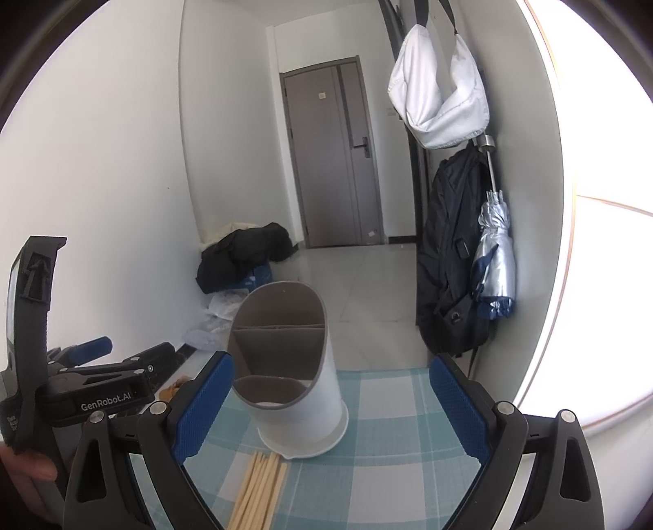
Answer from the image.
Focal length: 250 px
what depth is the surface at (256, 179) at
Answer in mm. Approximately 1887 millimeters.
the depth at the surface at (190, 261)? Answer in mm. Its depth is about 1198 millimeters.
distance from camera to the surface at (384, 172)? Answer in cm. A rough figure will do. That's 225 centimeters.
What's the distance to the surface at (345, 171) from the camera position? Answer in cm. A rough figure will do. Roughly 234 centimeters from the viewpoint.
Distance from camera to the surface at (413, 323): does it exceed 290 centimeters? Nope
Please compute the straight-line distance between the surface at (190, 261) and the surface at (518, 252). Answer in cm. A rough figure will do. 138 centimeters
